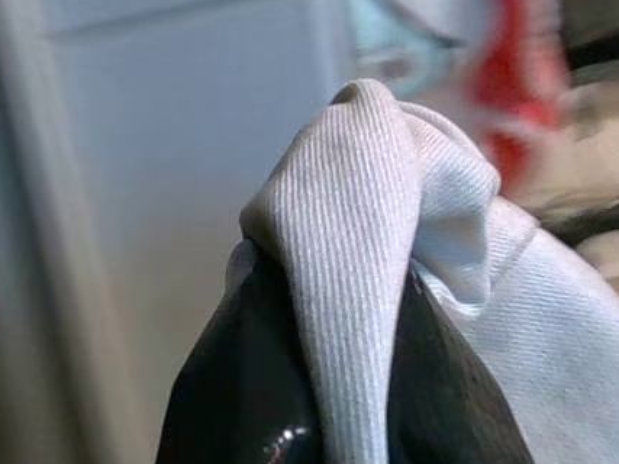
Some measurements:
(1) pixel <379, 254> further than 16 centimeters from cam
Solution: No.
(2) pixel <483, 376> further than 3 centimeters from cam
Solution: Yes.
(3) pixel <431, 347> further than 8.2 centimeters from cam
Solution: No.
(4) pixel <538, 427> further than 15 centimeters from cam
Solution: No.
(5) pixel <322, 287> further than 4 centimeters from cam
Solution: Yes.
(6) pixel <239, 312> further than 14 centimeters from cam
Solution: No.
